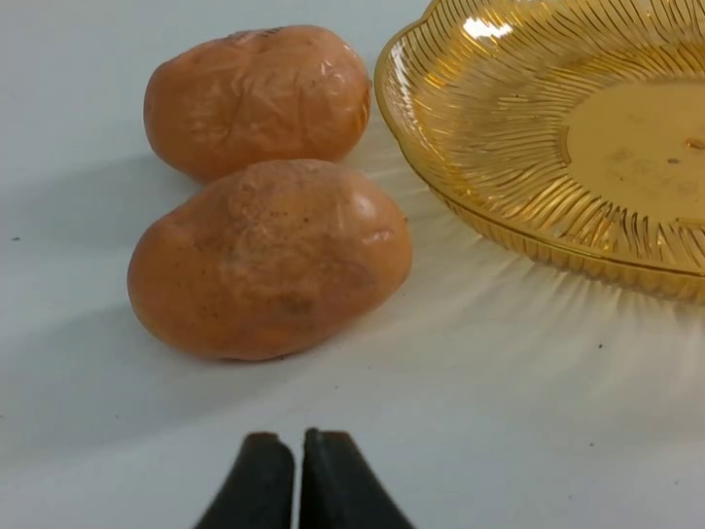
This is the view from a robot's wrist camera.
Estimate the camera's range to the point at (445,165). (Unit: centimetres) No need to be exact. Number only.
Answer: 33
camera to the point at (486,425) distance pls
(Unit: centimetres) No need to be exact. Number only.
Answer: 27
From this vantage point, how far off is the point at (222,303)? (Unit: centimetres) No need to be exact. Number only.
Answer: 26
Please report the distance between the lens and the point at (682,214). (Unit: centimetres) No need to be exact. Number only.
Answer: 33
What's the straight distance from the point at (682,214) over to the point at (222,303)? (Unit: centimetres) No need to be exact. Number only.
Answer: 18
Order the point at (519,488) and the point at (552,13) by distance to the camera: which is closest?
Answer: point at (519,488)
How far into the scene is the point at (254,342), counting from the camera? (Unit: centimetres) No need to be exact. Number only.
Answer: 27
Find the real distance, not the image one, between the point at (254,342) and the point at (519,488). (Unit: centimetres) No need to be exact. Number only.
Answer: 9
